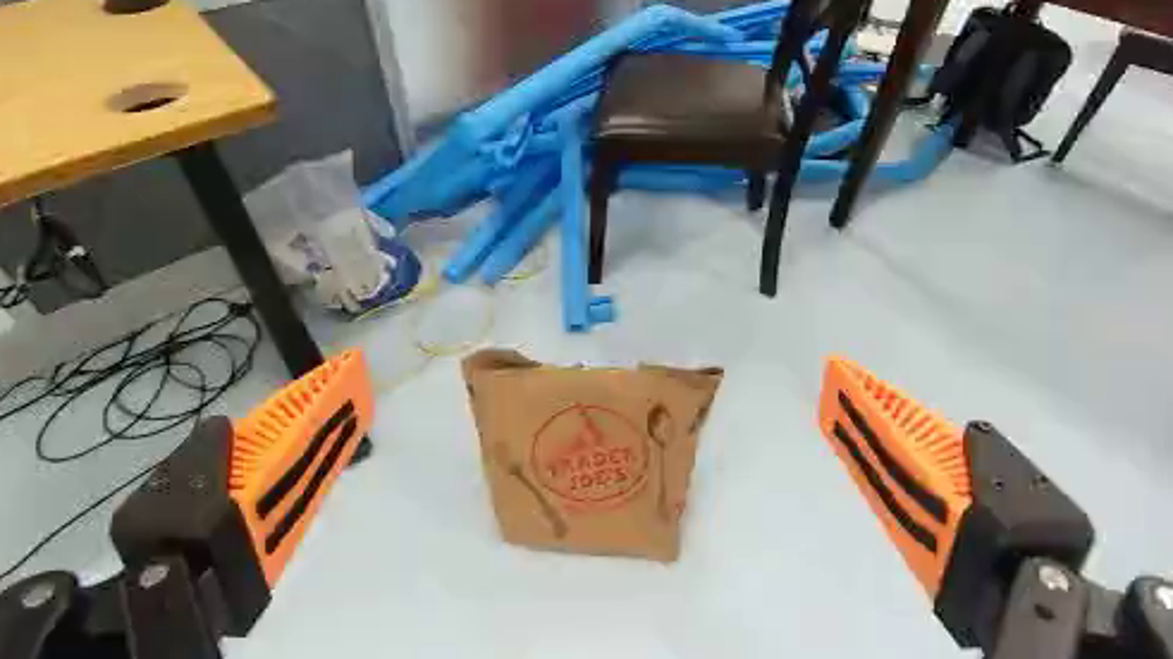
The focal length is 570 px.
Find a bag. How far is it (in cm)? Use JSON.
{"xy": [593, 459], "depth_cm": 89.2}
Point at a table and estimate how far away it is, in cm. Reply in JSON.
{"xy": [25, 120], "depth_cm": 58.6}
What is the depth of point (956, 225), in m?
1.646
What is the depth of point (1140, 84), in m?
2.445
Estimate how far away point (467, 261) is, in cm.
142.2
